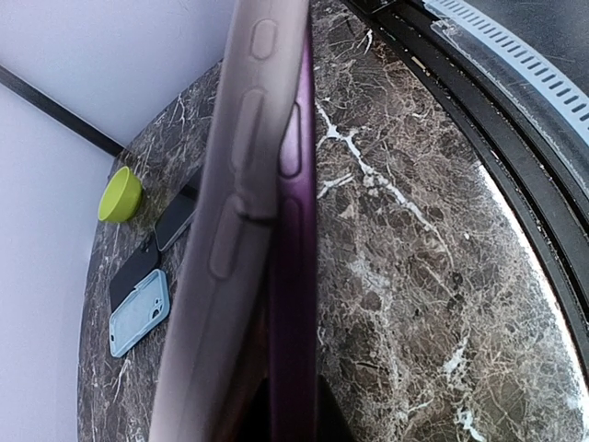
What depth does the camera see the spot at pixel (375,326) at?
About 22.2 cm.
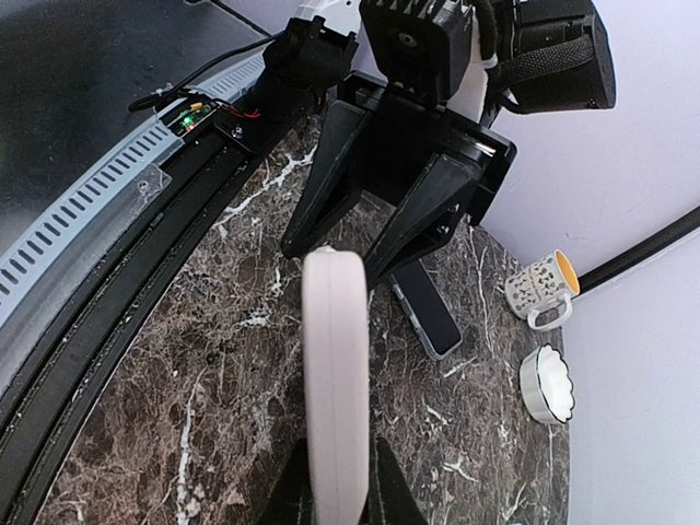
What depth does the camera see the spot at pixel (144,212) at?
About 30.4 cm.
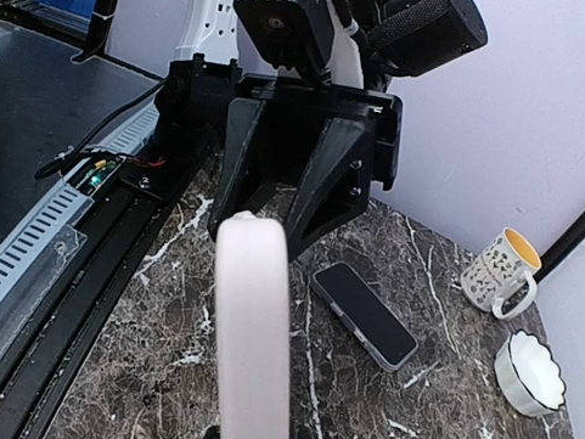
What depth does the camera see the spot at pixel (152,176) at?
About 48.5 cm.
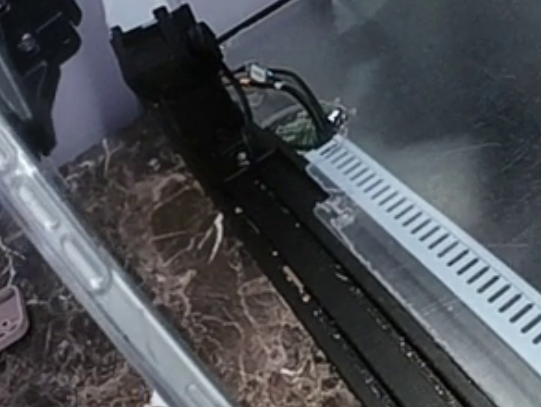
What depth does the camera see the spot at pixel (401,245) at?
About 44.8 cm.
